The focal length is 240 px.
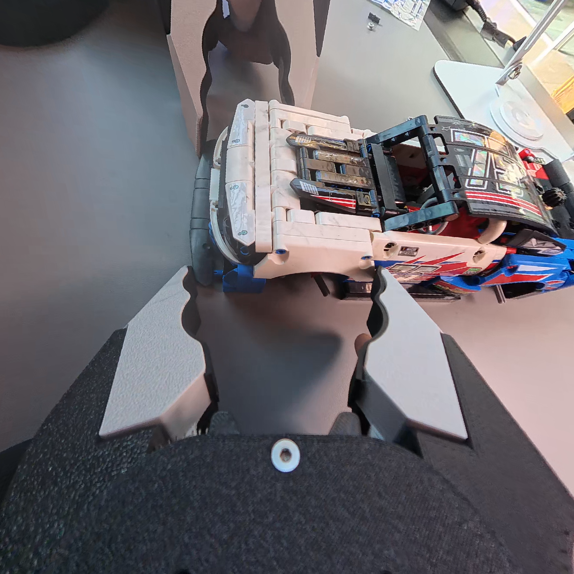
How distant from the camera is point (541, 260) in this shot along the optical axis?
0.153 m

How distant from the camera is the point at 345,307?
0.167 meters

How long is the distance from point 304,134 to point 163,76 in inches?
6.00

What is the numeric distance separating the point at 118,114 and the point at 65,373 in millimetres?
179

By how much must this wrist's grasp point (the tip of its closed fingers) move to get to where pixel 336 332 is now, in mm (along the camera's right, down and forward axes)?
(33, 44, 6)

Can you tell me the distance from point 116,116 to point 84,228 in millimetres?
95

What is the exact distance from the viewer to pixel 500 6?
2451 mm

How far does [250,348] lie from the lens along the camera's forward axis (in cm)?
14.3

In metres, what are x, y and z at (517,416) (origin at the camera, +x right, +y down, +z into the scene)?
(0.163, 0.091, 0.170)

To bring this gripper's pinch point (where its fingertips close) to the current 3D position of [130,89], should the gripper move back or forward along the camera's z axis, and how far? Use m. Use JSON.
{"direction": "forward", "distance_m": 0.034}

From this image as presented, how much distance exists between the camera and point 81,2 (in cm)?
19.1

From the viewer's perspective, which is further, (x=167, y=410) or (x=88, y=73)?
(x=88, y=73)

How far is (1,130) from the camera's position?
5.96 inches

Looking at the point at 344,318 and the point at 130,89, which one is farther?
the point at 130,89

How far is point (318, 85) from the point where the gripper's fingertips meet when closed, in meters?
0.212

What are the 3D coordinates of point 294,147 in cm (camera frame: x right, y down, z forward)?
(0.4, -8.1, 14.0)

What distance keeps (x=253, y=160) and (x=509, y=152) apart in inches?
6.36

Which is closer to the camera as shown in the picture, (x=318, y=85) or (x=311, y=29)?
(x=311, y=29)

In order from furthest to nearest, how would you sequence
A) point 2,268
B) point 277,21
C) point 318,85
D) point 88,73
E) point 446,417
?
point 318,85 → point 88,73 → point 277,21 → point 2,268 → point 446,417

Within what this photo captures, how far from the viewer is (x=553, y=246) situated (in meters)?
0.148

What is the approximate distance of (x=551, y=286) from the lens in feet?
0.551

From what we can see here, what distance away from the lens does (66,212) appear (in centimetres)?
14.4

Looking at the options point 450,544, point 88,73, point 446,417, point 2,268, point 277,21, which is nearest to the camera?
point 450,544

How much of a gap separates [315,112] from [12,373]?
8.47 inches

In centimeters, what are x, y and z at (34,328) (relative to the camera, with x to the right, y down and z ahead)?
(-12.7, 2.1, 12.1)

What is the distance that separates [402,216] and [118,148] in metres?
0.192

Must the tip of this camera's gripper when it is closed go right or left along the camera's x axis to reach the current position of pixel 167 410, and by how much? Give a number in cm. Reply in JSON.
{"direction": "left", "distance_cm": 3.0}
